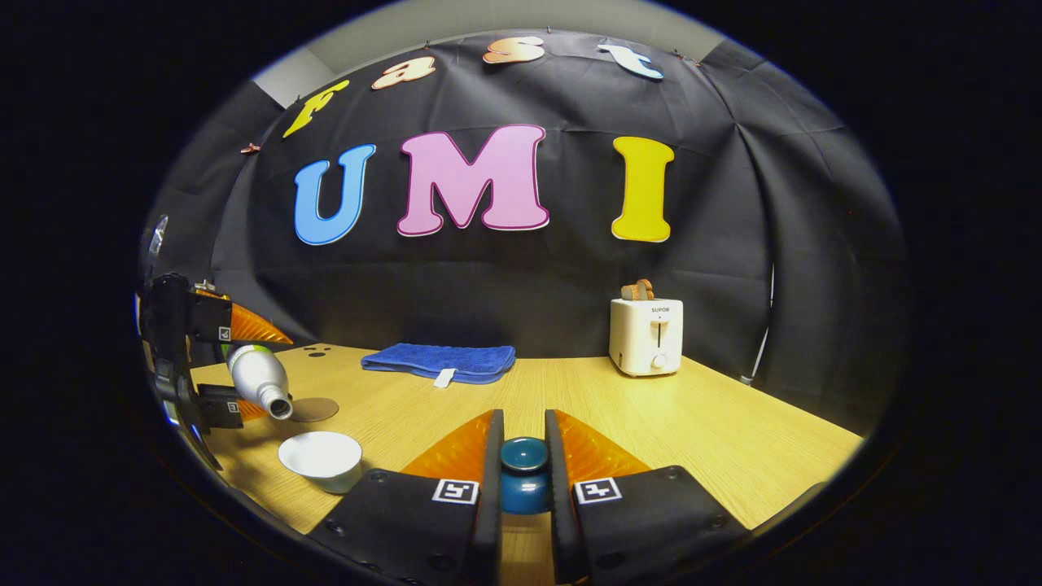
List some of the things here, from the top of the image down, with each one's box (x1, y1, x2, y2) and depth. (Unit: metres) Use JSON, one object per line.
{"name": "pink letter M", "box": [397, 125, 549, 237], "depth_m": 0.559}
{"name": "yellow letter I", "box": [611, 137, 674, 243], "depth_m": 0.569}
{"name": "blue letter U", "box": [295, 144, 376, 246], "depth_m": 0.573}
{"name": "white toaster", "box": [609, 299, 683, 376], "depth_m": 0.456}
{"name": "blue towel", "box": [361, 343, 514, 384], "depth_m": 0.561}

